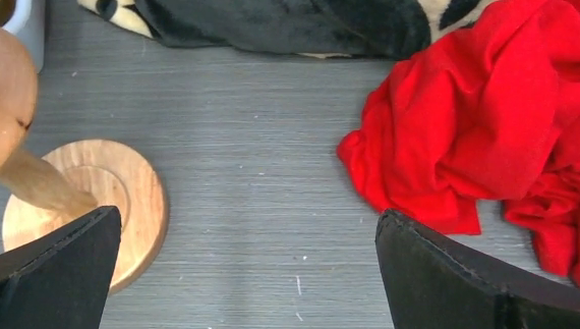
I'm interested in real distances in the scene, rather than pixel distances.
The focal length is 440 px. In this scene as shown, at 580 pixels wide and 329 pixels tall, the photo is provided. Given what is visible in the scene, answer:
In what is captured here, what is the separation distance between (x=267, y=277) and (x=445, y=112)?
0.203 meters

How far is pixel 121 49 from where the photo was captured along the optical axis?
0.492 m

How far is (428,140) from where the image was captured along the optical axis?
0.351 meters

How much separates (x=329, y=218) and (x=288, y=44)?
0.584 feet

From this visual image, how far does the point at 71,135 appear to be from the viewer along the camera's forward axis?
17.63 inches

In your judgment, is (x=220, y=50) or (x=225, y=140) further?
(x=220, y=50)

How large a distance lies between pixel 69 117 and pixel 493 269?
1.520ft

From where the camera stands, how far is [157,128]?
0.452 meters

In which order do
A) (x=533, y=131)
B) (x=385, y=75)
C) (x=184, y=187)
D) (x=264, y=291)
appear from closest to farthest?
(x=533, y=131)
(x=264, y=291)
(x=184, y=187)
(x=385, y=75)

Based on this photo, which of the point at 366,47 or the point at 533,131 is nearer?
the point at 533,131

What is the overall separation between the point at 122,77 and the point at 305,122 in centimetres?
21.0

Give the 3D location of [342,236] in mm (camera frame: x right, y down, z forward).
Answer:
(47, 66, 409)

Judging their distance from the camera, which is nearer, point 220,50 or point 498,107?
point 498,107

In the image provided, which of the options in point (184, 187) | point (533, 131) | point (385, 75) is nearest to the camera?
point (533, 131)

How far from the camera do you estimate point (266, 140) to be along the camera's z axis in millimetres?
447

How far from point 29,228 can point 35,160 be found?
126 mm

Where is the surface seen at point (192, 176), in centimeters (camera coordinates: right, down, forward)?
(-9.7, 1.2, 43.1)

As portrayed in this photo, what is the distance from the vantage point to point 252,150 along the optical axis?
44.2 centimetres

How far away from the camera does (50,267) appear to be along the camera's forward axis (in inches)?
3.75

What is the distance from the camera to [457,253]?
105 mm

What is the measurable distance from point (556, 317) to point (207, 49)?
1.547 ft

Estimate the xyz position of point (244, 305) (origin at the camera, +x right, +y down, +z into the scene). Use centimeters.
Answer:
(-4.0, 12.3, 38.4)

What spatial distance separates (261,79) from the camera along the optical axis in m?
0.475
